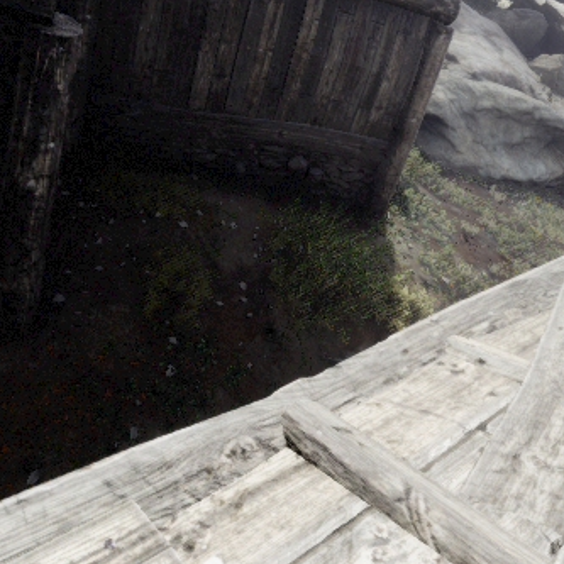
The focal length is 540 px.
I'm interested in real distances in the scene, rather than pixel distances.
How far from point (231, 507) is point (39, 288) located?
4.93 metres

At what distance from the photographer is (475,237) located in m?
10.3

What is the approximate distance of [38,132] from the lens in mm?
4752

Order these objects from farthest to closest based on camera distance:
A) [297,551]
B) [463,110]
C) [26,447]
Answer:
[463,110] > [26,447] > [297,551]

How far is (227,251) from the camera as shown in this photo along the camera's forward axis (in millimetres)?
7527

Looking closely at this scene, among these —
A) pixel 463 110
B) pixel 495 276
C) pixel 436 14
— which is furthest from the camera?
pixel 463 110

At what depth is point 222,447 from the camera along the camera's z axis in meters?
1.88

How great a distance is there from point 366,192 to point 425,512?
25.5ft

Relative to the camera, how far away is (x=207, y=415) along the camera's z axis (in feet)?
21.7

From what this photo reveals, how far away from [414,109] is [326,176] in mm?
1767

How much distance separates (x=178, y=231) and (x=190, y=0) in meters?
2.90

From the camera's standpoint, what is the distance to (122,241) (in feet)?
23.4

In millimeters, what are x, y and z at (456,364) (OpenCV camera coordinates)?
(762, 348, 2366)

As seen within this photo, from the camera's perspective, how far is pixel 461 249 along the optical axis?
32.2ft

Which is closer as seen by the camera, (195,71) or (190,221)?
(195,71)

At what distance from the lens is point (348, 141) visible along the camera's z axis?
26.5 feet

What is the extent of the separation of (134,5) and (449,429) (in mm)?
6113

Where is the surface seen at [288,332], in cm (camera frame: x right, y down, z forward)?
(13, 61, 739)

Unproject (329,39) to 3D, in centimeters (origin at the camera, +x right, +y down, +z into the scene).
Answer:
(63, -327, 686)

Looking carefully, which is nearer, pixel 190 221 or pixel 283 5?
pixel 283 5

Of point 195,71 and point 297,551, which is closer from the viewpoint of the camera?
point 297,551

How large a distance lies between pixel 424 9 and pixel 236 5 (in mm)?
2574

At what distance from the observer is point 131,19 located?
248 inches
